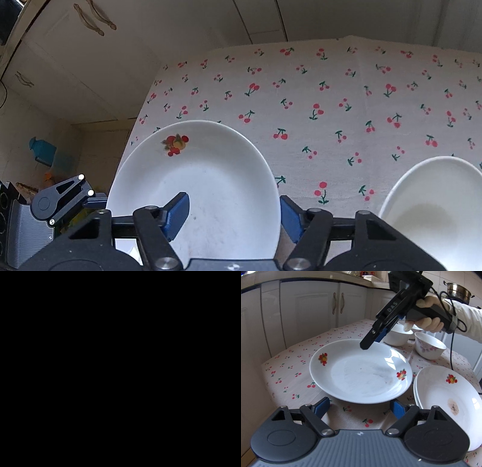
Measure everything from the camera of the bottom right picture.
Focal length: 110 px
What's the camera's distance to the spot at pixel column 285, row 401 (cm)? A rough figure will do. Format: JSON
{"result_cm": 15}
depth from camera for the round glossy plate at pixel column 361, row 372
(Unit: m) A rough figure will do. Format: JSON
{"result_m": 0.21}
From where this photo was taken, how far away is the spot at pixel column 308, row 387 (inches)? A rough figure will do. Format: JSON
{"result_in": 7}
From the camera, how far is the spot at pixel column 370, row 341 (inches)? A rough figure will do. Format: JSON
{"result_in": 7}
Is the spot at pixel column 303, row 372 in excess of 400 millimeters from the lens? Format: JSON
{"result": false}
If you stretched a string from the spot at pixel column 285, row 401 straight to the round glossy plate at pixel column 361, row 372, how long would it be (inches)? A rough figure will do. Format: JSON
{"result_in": 6}
